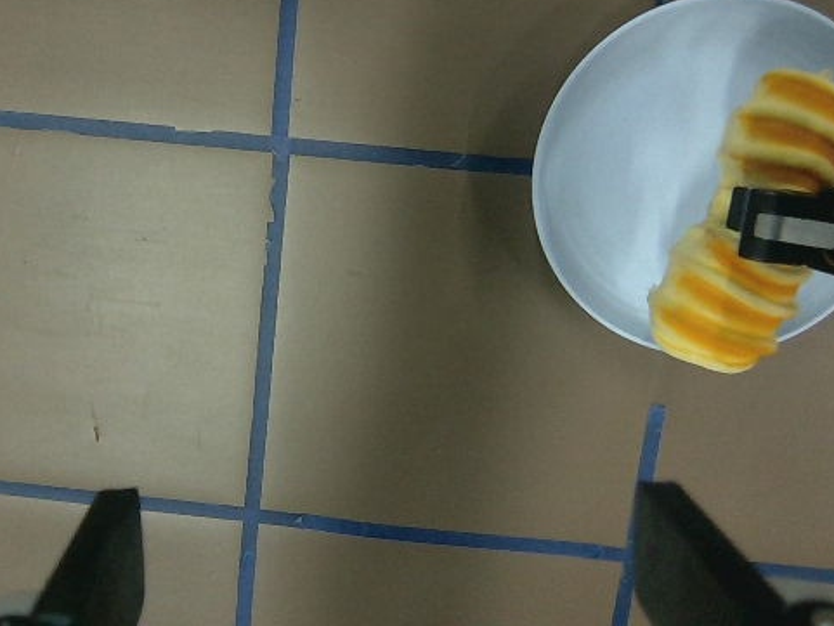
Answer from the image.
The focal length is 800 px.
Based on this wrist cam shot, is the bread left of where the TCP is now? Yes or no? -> no
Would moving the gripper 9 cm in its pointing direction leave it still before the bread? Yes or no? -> yes
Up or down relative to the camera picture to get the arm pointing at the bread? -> up
